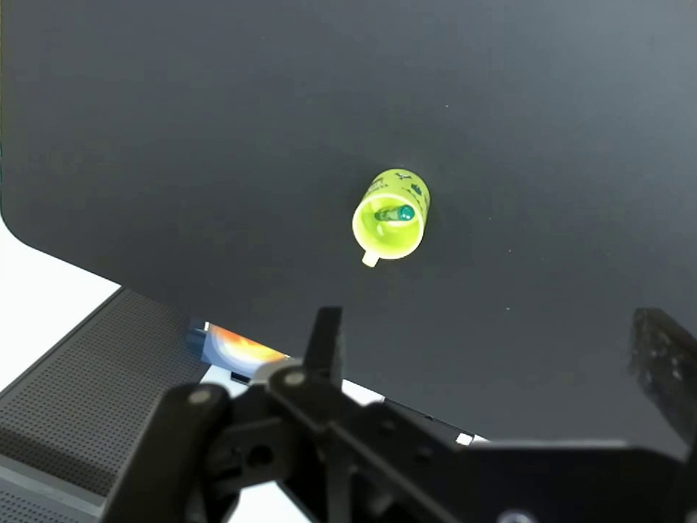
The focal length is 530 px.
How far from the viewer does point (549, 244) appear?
0.70 metres

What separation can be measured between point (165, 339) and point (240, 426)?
1.33 meters

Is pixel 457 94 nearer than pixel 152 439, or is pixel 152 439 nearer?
pixel 152 439

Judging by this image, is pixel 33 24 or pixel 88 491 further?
pixel 88 491

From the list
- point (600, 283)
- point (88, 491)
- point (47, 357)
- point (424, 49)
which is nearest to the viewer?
point (424, 49)

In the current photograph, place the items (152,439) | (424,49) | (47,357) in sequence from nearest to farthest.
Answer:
(152,439) < (424,49) < (47,357)

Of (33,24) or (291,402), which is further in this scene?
(33,24)

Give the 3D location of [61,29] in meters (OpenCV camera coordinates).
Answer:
(-0.364, -0.296, 0.714)

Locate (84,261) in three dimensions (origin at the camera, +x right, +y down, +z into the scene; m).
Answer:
(-0.425, 0.001, 0.900)

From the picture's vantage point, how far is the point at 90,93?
2.462 ft

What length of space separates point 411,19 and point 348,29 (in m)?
0.07

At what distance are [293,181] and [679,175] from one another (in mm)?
497

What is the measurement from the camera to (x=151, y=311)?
1.41 meters

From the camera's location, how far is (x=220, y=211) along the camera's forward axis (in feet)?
2.61

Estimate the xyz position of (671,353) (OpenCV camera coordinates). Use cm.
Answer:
(8.3, 2.4, 13.0)

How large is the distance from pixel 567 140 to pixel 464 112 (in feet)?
0.43

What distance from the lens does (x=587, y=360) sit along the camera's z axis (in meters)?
0.78

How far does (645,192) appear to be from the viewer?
644mm

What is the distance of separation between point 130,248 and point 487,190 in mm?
558

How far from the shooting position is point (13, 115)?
79.3 centimetres

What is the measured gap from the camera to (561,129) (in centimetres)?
63.2

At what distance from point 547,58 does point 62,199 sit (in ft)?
2.36

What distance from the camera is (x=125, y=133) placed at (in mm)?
769
